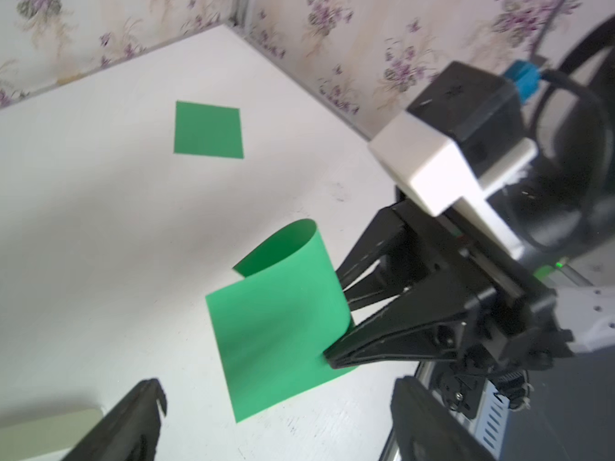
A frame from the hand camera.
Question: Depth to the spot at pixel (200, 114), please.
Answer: Roughly 54.4 centimeters.

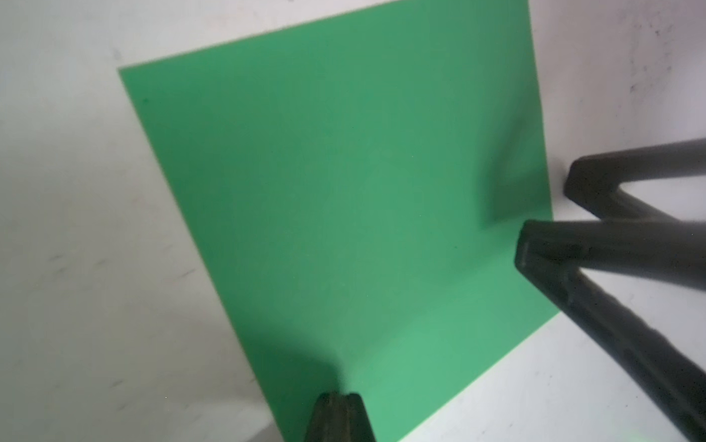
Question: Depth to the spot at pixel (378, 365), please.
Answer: Roughly 10.3 centimeters.

